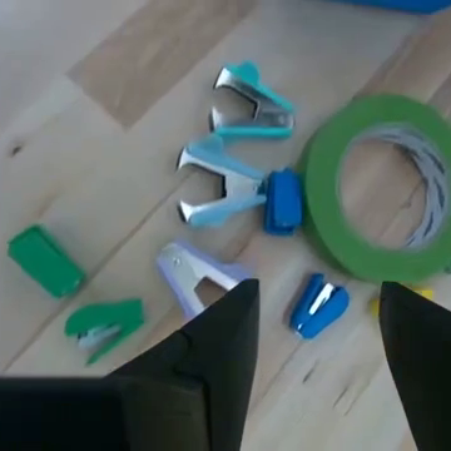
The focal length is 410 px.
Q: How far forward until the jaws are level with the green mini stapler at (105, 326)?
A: around 8.7 cm
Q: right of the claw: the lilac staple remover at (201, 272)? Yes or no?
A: no
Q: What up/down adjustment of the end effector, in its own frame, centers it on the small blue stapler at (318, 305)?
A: down: 7.5 cm
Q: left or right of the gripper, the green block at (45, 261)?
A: left
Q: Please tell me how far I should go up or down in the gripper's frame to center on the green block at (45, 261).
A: down: 3.1 cm
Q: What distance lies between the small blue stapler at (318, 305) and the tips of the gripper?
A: around 14.1 cm
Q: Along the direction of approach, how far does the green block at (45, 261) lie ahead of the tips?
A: around 8.8 cm
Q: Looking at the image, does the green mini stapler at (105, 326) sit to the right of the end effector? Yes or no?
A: no
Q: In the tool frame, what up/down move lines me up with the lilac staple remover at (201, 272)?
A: down: 4.9 cm
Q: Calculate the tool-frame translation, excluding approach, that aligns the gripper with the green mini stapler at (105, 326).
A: left: 10.5 cm, down: 6.8 cm
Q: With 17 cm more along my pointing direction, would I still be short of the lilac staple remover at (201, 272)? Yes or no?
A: no
